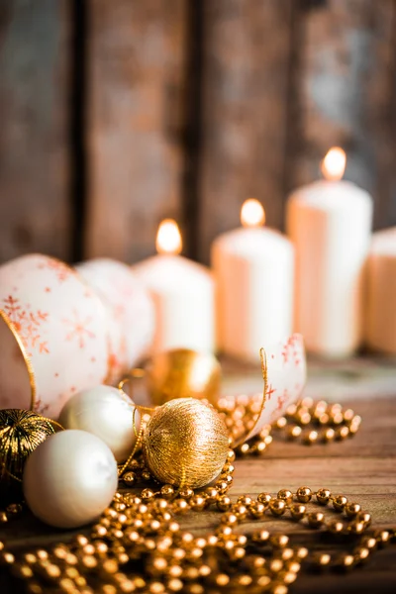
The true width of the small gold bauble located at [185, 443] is 0.039 m.
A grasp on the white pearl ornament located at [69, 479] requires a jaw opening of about 0.039 m.
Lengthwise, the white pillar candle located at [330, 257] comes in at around 0.129 m.
